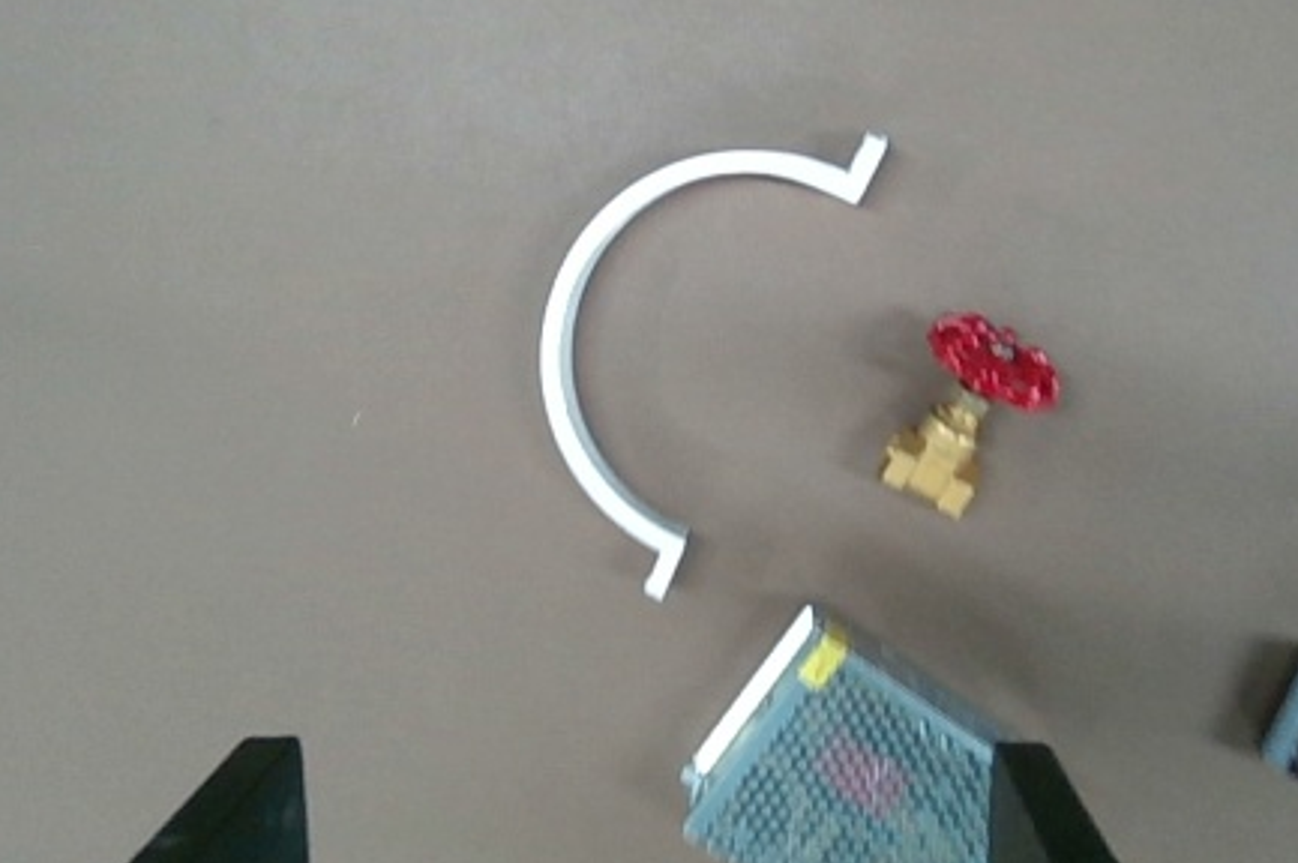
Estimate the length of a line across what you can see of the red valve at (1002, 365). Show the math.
Real size ≈ 5.2 cm
Endpoints: (931, 330), (1057, 393)
Size in pixels = √((1057 − 931)² + (393 − 330)²) = 141 px
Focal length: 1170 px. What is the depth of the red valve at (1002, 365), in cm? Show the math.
Depth = focal length × real size / size in pixels = 1170 × 5.2 / 141 = 43.1 cm
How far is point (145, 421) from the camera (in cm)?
49.4
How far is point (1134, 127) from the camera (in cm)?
44.9
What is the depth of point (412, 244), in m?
0.48
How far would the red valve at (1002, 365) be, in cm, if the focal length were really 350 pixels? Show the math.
Depth = focal length × real size / size in pixels = 350 × 5.2 / 141 = 12.9 cm
